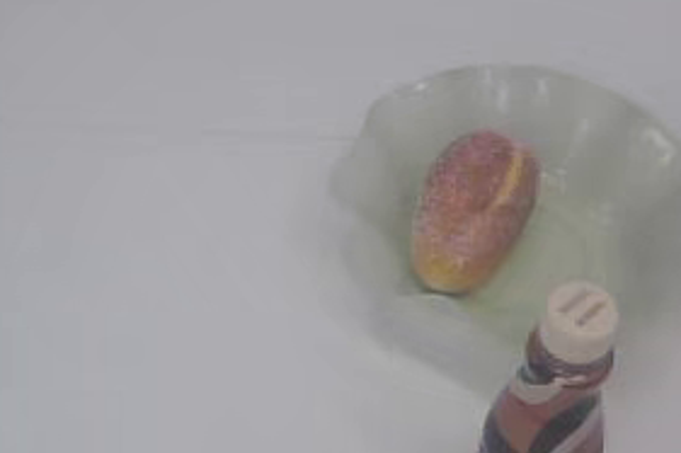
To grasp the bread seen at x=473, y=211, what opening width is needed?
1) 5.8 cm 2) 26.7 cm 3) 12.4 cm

1)

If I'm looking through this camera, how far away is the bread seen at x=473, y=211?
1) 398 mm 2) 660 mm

2)

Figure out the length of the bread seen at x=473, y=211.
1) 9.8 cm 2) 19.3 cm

1)

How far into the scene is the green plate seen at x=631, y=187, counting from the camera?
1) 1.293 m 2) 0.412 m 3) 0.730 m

3)

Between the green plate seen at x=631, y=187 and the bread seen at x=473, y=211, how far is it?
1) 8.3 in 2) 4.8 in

2)

